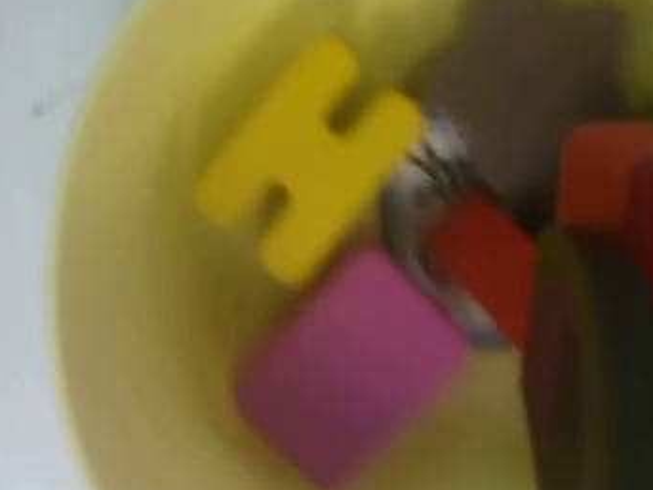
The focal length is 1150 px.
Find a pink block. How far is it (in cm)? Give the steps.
Position in the image: (366, 349)
Edges: (275, 444), (423, 296)
Span in pixels = √((423 - 275)² + (444 - 296)²) = 209 px
True span ≈ 3.4 cm
Depth = focal length × true span / span in pixels = 1150 × 3.4 / 209 = 18.7 cm
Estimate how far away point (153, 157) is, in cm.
18.3
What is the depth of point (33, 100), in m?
0.199
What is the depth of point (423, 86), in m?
0.191
